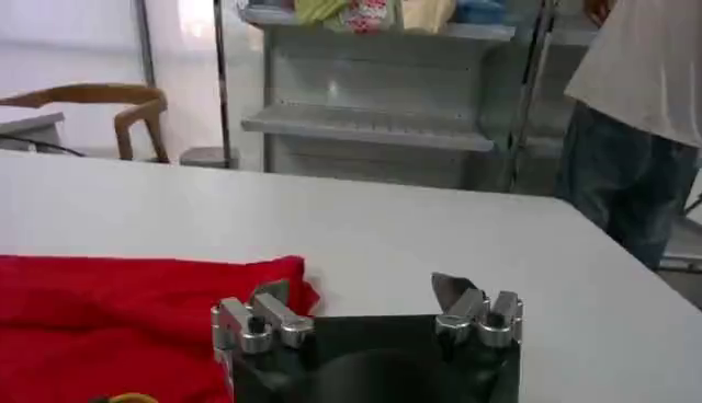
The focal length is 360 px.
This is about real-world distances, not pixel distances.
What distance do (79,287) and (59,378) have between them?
99 millimetres

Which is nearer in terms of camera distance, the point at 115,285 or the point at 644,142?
the point at 115,285

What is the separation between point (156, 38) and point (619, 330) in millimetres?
2130

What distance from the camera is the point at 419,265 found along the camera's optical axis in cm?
39.8

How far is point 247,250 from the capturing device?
15.89 inches

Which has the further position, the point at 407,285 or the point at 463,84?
the point at 463,84

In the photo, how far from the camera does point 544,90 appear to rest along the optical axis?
3.663 ft

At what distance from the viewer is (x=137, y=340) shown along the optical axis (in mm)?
272

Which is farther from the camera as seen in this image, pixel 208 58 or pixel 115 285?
pixel 208 58

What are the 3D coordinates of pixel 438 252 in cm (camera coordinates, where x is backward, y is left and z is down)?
(-42.6, -9.7, 5.2)

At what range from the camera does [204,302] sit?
0.310 metres

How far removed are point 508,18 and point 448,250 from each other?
103.2cm

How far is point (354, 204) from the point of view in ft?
1.767

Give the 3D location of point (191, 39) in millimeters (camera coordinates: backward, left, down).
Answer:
(-1769, 805, -827)

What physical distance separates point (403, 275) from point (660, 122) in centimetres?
75.3

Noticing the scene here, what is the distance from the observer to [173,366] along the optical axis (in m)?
0.254

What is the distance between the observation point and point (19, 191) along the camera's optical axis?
50.3cm
